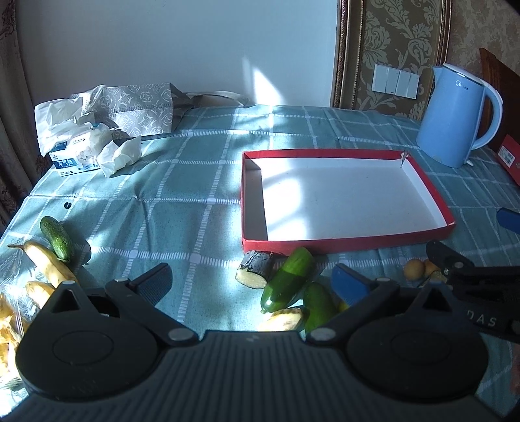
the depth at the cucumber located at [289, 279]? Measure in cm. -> It's 23.2 centimeters away.
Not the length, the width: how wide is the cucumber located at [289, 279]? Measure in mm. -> Looks like 30 millimeters.
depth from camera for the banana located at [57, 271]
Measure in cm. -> 22.4 centimeters or so.
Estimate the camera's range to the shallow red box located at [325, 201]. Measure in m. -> About 0.346 meters.
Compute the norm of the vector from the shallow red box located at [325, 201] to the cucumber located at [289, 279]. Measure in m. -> About 0.155 meters apart.
